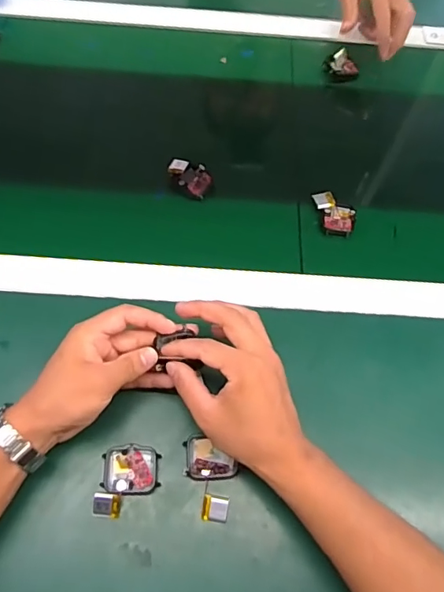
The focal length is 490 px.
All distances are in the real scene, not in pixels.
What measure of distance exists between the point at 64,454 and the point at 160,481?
0.084m

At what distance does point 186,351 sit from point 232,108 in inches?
33.91

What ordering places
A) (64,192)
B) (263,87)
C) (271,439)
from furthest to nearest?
1. (263,87)
2. (64,192)
3. (271,439)

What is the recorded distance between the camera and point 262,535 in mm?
405

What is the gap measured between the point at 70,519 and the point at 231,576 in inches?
5.33

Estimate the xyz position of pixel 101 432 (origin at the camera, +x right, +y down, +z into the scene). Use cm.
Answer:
(-10.5, 11.9, 42.8)

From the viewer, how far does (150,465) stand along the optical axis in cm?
41.7

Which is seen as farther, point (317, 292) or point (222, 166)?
point (222, 166)

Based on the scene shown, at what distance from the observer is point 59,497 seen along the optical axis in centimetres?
40.0

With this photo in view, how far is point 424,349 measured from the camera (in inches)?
18.90

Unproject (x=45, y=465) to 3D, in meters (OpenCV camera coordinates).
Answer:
(-0.146, 0.140, 0.406)

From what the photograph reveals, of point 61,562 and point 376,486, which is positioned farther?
point 376,486

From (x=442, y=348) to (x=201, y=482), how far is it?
261 millimetres

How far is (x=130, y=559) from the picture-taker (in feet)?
1.279

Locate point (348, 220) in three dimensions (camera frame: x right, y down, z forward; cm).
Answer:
(14.0, -8.4, 54.6)

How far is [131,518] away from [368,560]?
7.23 inches

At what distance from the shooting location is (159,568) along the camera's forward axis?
15.37 inches

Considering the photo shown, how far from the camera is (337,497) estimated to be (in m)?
0.357

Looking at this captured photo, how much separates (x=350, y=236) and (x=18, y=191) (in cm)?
36.9

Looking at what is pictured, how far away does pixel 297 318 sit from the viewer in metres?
0.493

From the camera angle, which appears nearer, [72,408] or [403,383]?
[72,408]

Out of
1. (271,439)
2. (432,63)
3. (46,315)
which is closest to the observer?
(271,439)

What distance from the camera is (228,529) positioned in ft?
1.331
